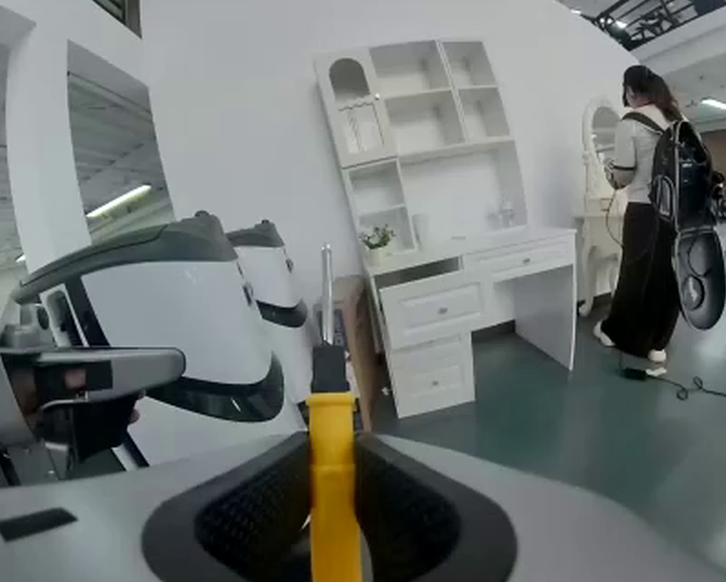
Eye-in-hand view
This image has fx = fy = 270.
Q: I want to know how far the point at (99,290) is from the camera. (in m)
A: 0.38 metres
Q: I want to know how far the point at (368,366) is from the camera. (in m)
A: 1.39 metres
Q: I want to know how far the point at (372,204) is from the camera. (in m)
A: 1.65 metres
Q: I want to know how far the point at (333,479) is from the camera. (in m)
A: 0.10 metres
Q: I want to know how far the point at (497,190) is from the camera. (in m)
A: 1.66 metres
Q: I want to know how far the point at (204,184) is from the camera. (in m)
A: 1.56 metres
Q: What's the depth of the point at (333,428) in this frame in m?
A: 0.10 metres
Q: How far would I have to move to get from the point at (333,428) to the point at (204,184) in a straight line in m?
A: 1.92 metres
